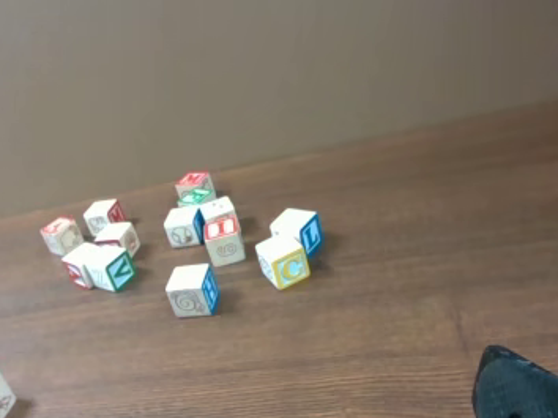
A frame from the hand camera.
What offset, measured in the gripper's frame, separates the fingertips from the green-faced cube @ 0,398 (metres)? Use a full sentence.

Measured from the fingertips in the gripper frame, the green-faced cube @ 0,398 lies 0.166 meters to the left, 0.223 meters down and 0.196 meters forward.

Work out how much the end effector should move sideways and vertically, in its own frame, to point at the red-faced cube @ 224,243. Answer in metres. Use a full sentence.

The alignment correction needed for the red-faced cube @ 224,243 in the gripper frame is 0.006 meters to the left and 0.164 meters down.

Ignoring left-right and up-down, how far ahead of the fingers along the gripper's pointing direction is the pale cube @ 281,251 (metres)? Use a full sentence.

The remaining forward travel before the fingers are even with the pale cube @ 281,251 is 0.271 meters.

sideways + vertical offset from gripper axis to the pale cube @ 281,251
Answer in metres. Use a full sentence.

The alignment correction needed for the pale cube @ 281,251 in gripper coordinates is 0.039 meters to the right and 0.145 meters down.

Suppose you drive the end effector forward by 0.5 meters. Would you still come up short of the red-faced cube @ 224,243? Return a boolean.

False

